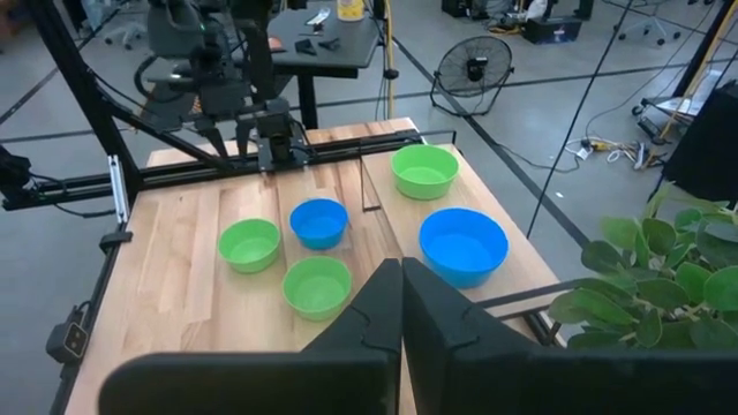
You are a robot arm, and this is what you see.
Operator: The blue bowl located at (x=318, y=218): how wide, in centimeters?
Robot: around 11.6 centimeters
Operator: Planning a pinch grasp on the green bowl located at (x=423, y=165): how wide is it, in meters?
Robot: around 0.113 meters
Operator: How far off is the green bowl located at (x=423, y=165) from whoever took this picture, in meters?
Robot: around 0.698 meters
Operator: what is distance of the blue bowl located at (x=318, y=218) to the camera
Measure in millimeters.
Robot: around 822 millimeters
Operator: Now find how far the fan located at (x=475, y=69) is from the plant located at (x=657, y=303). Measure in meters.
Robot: around 2.897 meters
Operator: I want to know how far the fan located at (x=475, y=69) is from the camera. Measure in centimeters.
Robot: around 281.9 centimeters
